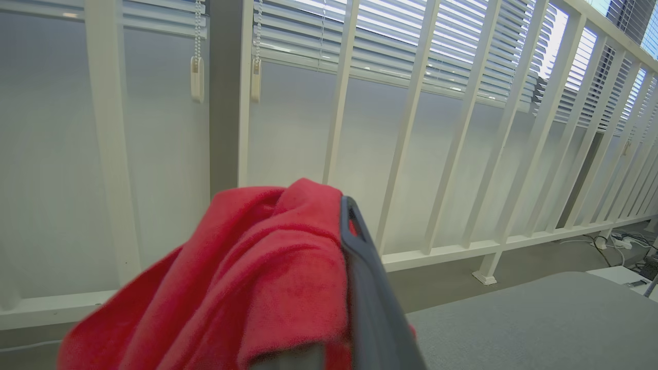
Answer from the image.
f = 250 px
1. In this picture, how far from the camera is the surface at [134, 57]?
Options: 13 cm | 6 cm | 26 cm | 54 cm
54 cm
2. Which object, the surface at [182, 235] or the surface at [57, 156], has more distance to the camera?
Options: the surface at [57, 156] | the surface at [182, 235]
the surface at [182, 235]
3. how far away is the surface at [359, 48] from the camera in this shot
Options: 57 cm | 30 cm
57 cm
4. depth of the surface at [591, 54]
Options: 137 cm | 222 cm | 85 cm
85 cm
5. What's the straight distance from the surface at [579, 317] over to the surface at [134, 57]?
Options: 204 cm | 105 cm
105 cm
